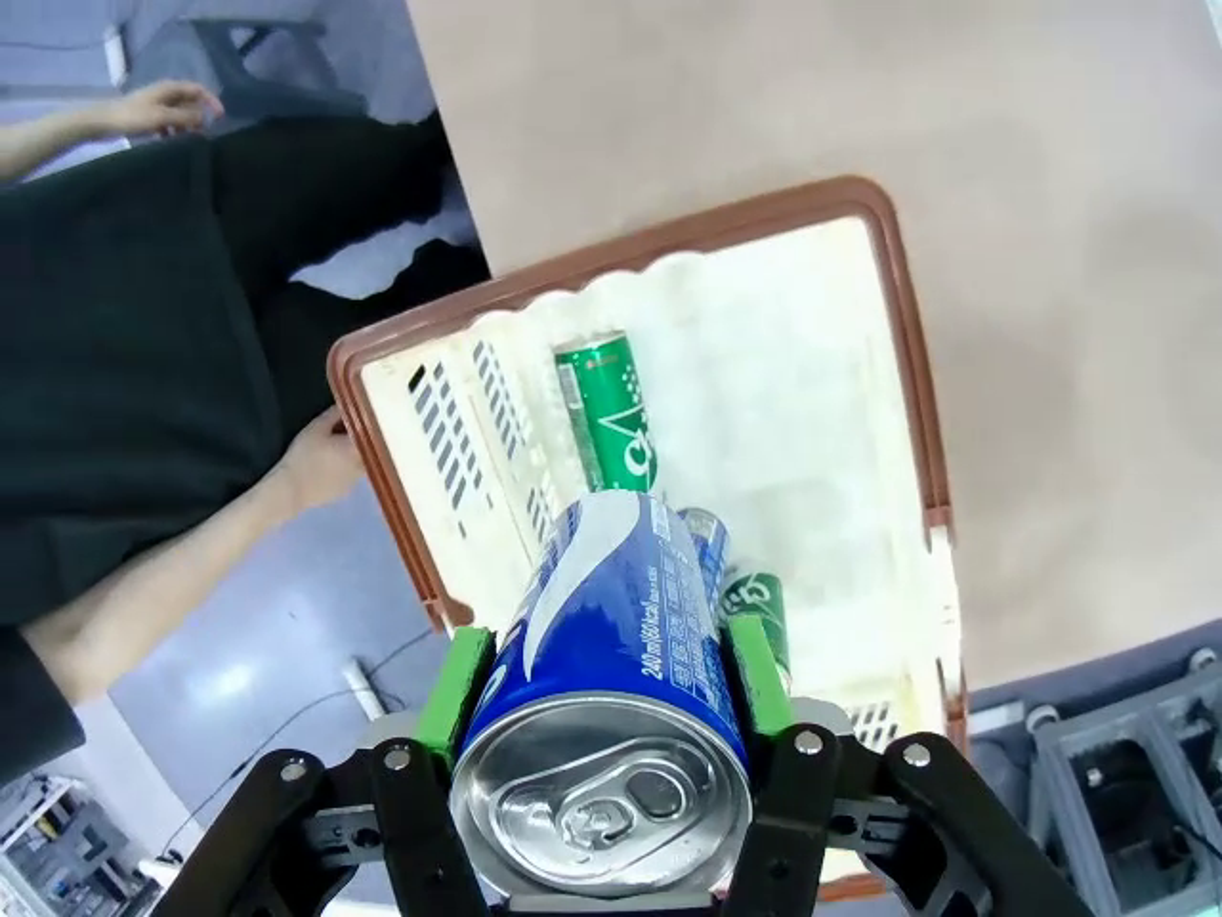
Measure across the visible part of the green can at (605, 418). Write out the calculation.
Actual span ≈ 4.7 cm
Endpoints: (573, 427), (644, 409)
Span in the image = √((644 - 573)² + (427 - 409)²) = 73 px
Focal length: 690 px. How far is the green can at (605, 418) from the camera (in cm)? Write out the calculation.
Distance from the camera = focal length · actual span / span in the image = 690 · 4.7 / 73 = 44.4 cm
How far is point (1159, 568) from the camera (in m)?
0.435
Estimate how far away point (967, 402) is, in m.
0.434
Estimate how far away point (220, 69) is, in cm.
94.1
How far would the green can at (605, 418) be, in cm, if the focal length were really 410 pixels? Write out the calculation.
Distance from the camera = focal length · actual span / span in the image = 410 · 4.7 / 73 = 26.4 cm
